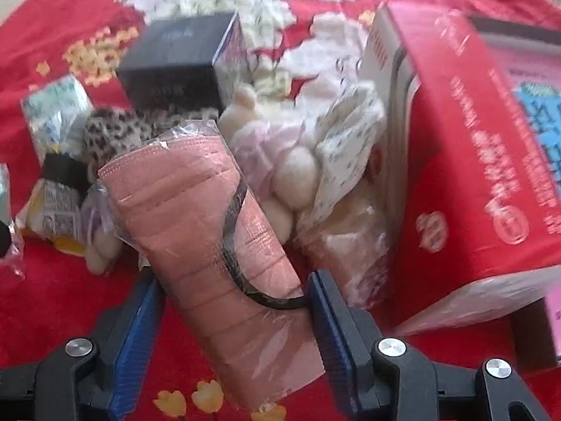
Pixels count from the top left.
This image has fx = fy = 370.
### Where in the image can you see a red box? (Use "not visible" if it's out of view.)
[474, 179]

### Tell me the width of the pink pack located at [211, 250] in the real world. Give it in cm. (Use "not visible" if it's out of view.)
3.8 cm

